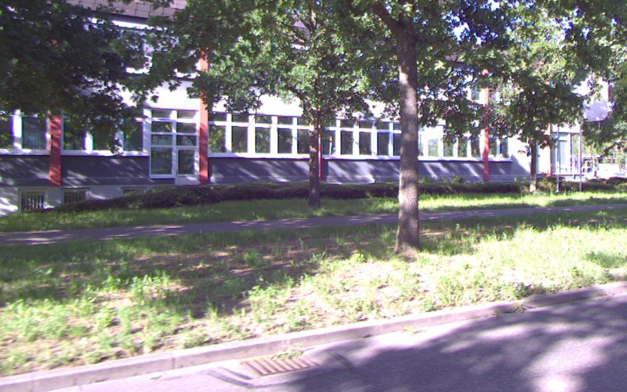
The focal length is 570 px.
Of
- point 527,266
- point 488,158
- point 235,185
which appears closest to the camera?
point 527,266

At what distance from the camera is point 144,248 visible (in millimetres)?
9705

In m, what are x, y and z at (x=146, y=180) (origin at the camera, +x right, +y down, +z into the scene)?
(-7.10, -0.65, 24.61)

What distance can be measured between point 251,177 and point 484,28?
14218mm

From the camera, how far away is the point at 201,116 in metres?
25.6

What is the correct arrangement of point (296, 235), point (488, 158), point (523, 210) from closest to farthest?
1. point (296, 235)
2. point (523, 210)
3. point (488, 158)

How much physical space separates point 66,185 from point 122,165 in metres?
2.24

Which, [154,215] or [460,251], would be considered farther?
[154,215]

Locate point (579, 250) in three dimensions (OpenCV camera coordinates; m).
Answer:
(4.37, 0.87, 9.25)

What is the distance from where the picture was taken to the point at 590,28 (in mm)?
8835

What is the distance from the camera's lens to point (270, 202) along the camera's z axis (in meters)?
18.6

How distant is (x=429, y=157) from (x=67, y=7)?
22.7m

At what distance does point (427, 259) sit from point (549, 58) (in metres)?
18.4

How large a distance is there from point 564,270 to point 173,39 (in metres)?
6.68

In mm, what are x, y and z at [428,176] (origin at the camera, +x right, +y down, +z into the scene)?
(6302, -1057, 30789)

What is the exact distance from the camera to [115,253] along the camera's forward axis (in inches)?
332

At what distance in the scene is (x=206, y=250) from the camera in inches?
370

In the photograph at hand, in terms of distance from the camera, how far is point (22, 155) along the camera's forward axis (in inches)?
876

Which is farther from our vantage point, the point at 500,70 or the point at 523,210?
the point at 523,210

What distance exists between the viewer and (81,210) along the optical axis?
15.9 m

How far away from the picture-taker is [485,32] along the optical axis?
42.2 feet

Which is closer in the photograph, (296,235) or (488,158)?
(296,235)

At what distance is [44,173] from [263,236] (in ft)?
48.8
